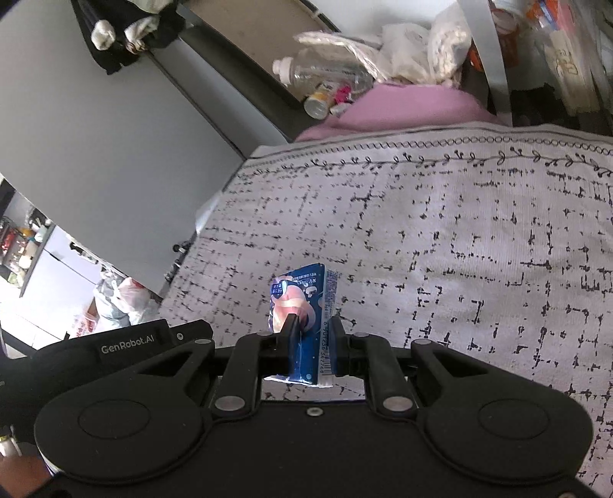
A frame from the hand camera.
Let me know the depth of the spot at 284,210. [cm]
About 41.9 centimeters

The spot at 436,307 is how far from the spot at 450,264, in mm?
About 43 millimeters

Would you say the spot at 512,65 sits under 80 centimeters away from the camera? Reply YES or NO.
YES

